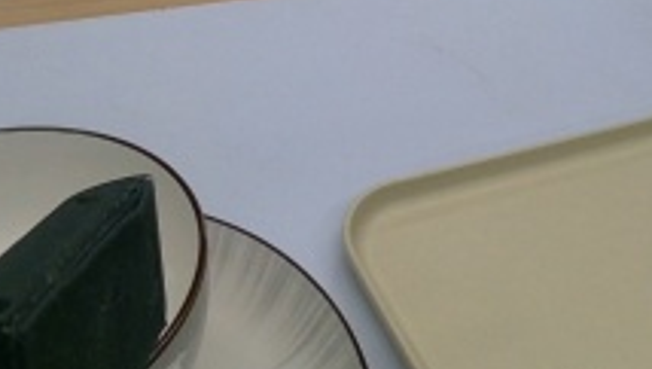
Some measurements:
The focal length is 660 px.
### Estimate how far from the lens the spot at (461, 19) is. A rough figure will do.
About 44cm.

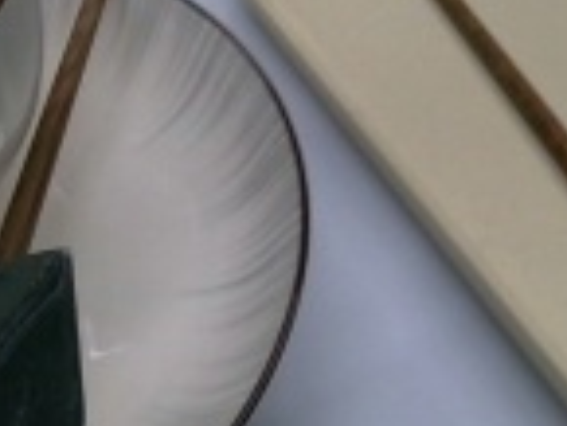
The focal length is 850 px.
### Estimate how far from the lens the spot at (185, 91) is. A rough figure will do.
About 21cm.

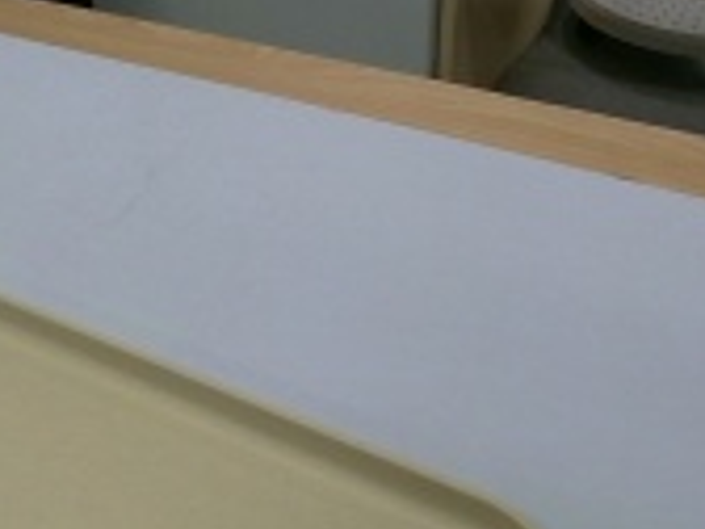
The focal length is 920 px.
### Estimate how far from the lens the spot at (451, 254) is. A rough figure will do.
About 38cm.

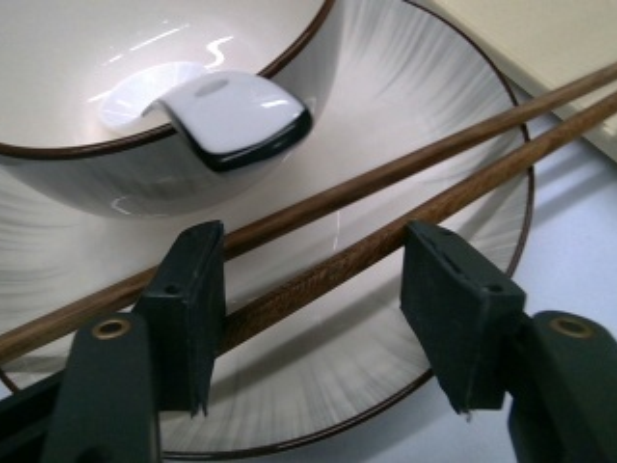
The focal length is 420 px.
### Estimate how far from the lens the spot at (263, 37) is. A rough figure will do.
About 15cm.

